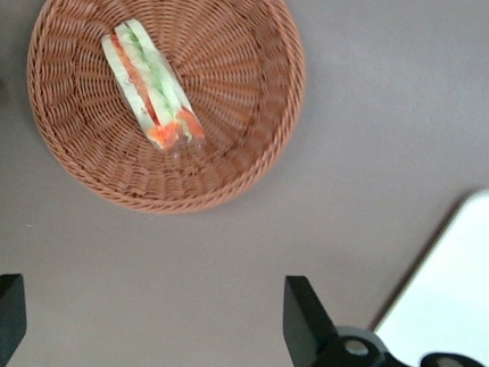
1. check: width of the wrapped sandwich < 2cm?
no
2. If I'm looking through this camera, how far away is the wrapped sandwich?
42.9cm
